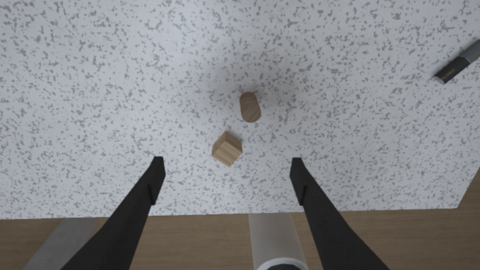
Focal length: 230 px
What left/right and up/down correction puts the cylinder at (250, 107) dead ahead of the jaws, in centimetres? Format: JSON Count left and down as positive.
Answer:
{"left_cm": -2.1, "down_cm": -0.9}
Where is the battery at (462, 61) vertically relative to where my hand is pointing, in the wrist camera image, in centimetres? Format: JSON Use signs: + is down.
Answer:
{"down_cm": -4.5}
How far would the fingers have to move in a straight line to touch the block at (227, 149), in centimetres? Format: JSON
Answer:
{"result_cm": 10.7}
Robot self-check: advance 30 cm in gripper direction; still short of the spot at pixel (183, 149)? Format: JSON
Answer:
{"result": false}
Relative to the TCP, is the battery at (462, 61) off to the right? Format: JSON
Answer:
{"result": true}
